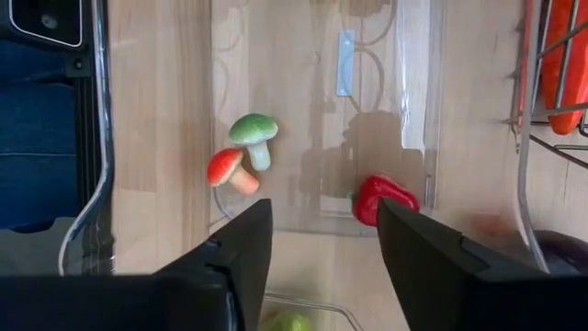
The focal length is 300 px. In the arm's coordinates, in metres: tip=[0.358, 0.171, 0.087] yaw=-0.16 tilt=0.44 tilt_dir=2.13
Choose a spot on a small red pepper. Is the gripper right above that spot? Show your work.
Small red pepper: at (378, 188)
Going straight down, the gripper lands at: (348, 191)
Gap right in the picture ≈ 0.018 m
Gap up in the picture ≈ 0.005 m
Picture right, in the arm's axes = (cos(yaw), sin(yaw)) = (cos(-0.16), sin(-0.16)) = (0.987, -0.159)
Picture up, in the arm's axes = (-sin(yaw), cos(yaw)) = (0.159, 0.987)
Move = gap right × picture right + gap up × picture up = 0.018 × (0.987, -0.159) + 0.005 × (0.159, 0.987) = (0.019, 0.002) m
Goal = tip + move = (0.358, 0.171) + (0.019, 0.002) = (0.377, 0.173) m
Length of the move = √(0.019² + 0.002²) = 0.019 m
Lined up (within 0.02 m)? 0.019 < 0.02, so yes
